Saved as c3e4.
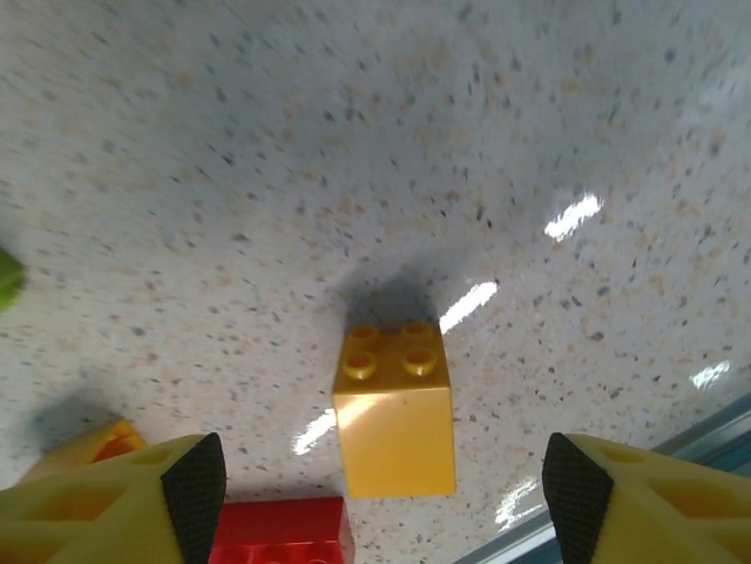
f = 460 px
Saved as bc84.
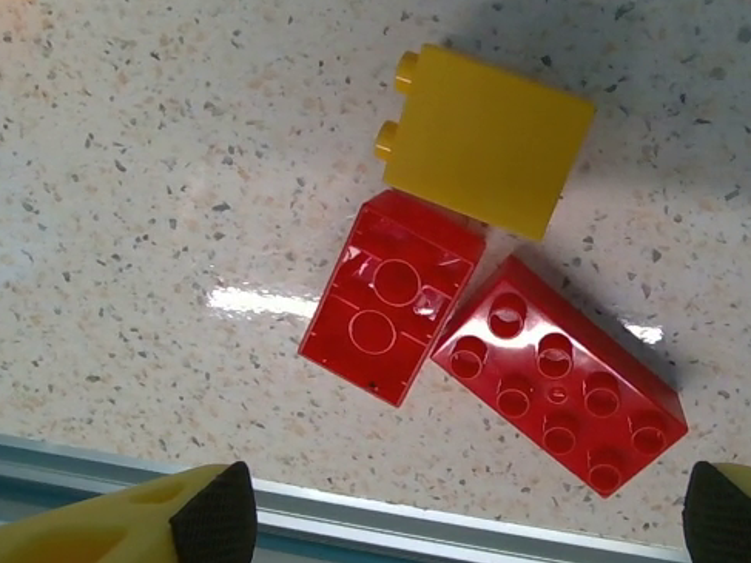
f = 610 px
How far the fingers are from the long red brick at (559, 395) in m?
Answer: 0.069
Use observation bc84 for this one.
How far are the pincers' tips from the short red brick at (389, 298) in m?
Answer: 0.070
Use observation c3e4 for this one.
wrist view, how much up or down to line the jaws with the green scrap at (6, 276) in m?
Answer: 0.013 up
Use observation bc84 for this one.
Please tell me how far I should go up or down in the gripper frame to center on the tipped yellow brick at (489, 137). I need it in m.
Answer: 0.041 up
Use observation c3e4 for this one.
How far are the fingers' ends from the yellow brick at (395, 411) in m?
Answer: 0.029
